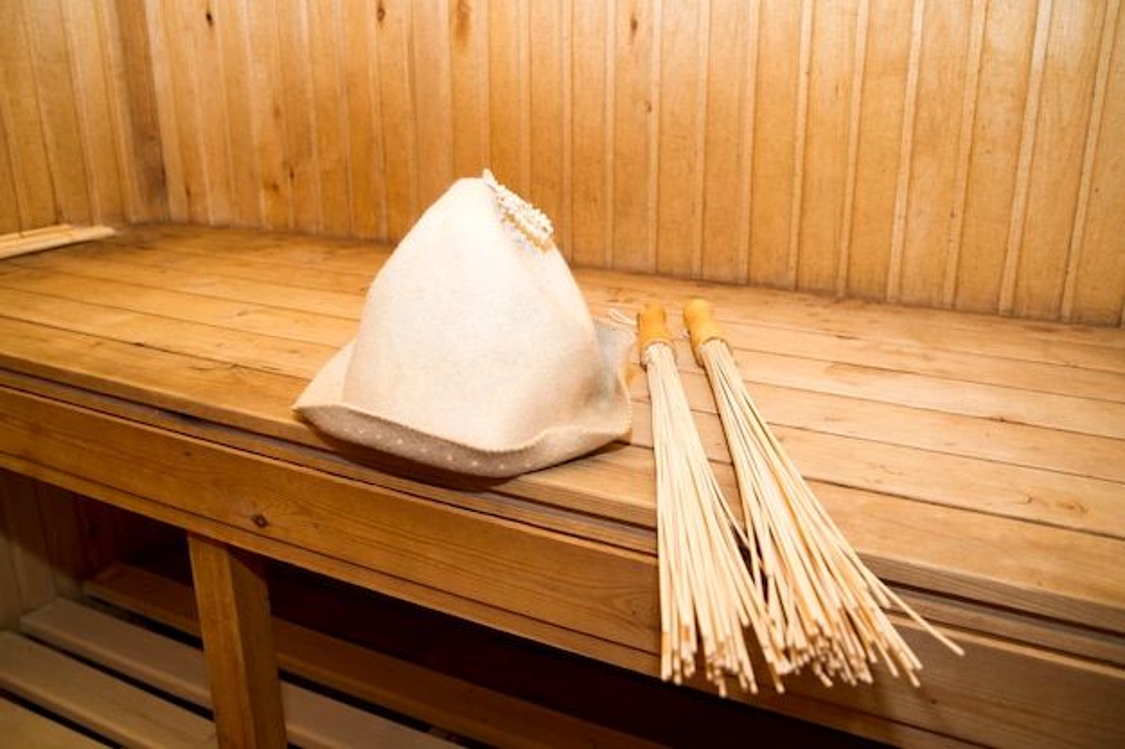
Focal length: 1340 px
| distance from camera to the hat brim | 1.3m |
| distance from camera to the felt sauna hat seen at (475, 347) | 1.3m |
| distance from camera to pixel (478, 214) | 1.3m |
